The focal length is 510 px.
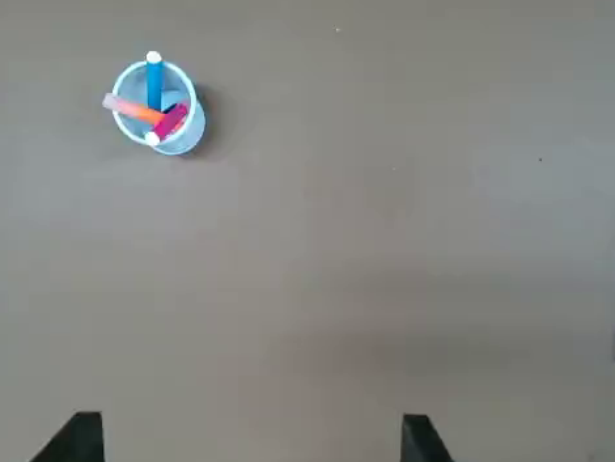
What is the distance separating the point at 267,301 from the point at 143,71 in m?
0.306

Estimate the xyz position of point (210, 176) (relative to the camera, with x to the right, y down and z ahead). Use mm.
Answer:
(-122, -68, 635)

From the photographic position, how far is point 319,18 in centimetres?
63.8

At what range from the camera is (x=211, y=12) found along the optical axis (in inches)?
24.85

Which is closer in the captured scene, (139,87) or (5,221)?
(139,87)

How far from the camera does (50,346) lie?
2.061ft

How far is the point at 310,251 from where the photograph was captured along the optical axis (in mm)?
644

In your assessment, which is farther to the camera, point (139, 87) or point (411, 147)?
point (411, 147)

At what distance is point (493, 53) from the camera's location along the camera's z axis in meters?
0.651

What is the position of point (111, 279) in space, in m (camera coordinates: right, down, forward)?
(-0.248, 0.062, 0.630)

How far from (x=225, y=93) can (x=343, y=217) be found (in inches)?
8.38

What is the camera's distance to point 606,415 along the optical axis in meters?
0.670

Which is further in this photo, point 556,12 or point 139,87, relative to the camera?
point 556,12

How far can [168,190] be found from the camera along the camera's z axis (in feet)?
2.074

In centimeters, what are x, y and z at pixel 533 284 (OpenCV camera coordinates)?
(28.9, 6.9, 66.1)

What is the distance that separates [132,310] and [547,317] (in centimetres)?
53.3

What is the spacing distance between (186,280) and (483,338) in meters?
0.388

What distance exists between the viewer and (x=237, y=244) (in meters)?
0.638

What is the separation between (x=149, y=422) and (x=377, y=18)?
23.08 inches

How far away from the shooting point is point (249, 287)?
640 millimetres

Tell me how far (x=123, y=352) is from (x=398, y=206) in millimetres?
397
